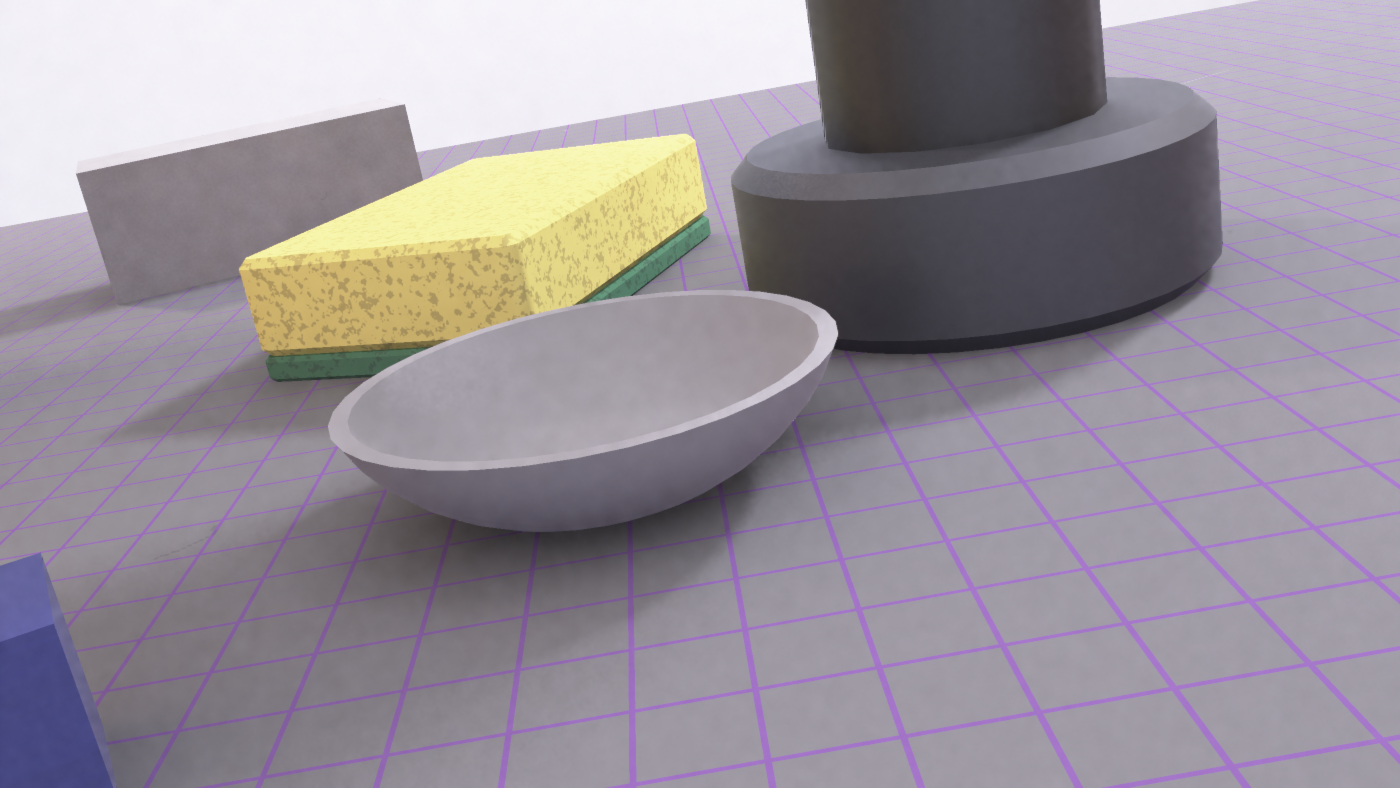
### distance camera the sponge at column 474, row 254
Tell me briefly.
About 0.286 m from the camera.

### the depth at the bowl at column 588, row 403? Tell me briefly.
Roughly 0.247 m.

### Which one is less deep in the scene, the block at column 239, row 192 or point column 1229, row 248? Answer in a sentence.
Point column 1229, row 248 is nearer.

